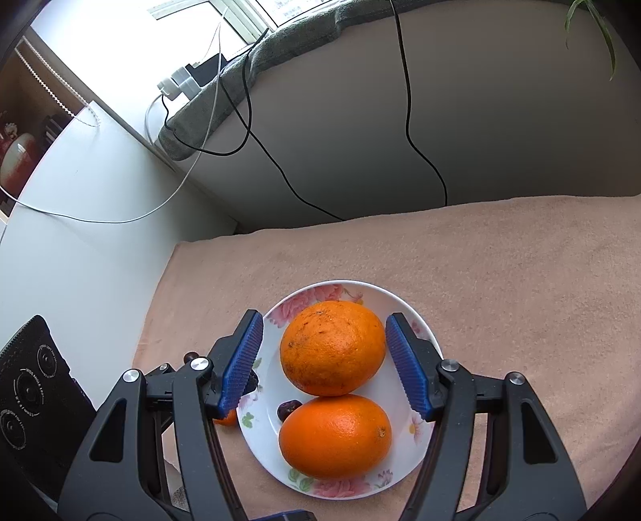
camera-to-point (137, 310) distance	0.392 metres
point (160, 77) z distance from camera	0.394 metres
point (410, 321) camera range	0.156 metres
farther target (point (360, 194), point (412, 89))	Point (360, 194)
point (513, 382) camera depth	0.057 metres
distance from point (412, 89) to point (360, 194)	0.209 metres
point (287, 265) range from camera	0.281 metres
